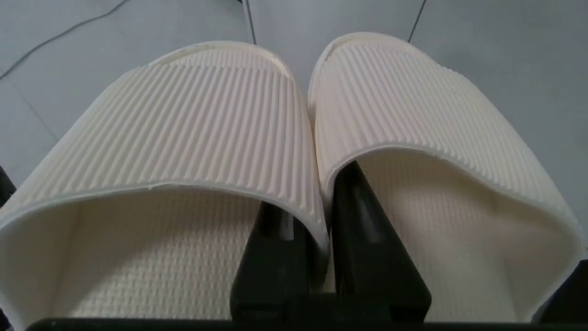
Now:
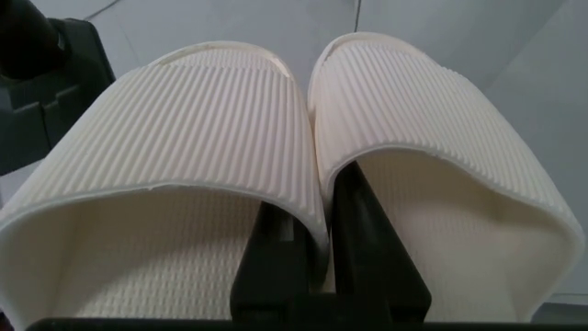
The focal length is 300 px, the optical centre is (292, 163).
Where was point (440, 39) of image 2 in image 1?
hidden
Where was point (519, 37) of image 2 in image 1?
hidden
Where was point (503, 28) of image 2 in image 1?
hidden
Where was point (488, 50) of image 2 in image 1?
hidden
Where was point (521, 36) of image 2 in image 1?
hidden
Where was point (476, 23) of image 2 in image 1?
hidden
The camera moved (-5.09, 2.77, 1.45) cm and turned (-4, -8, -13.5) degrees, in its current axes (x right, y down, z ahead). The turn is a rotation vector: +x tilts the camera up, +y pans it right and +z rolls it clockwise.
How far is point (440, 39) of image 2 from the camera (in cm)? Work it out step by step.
In image 1: hidden, so can't triangulate
Depth by eye ≈ 42.1 cm
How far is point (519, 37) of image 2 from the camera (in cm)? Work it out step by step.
In image 1: hidden, so can't triangulate
Depth by eye ≈ 32.1 cm
